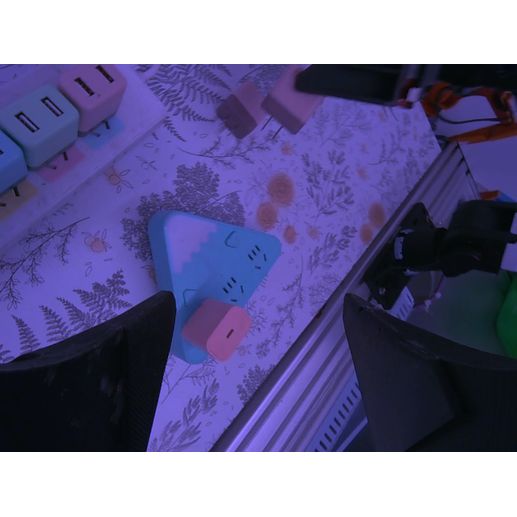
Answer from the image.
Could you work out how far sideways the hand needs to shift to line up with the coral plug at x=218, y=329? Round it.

3 cm to the left

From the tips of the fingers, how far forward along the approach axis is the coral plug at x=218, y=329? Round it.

3 cm

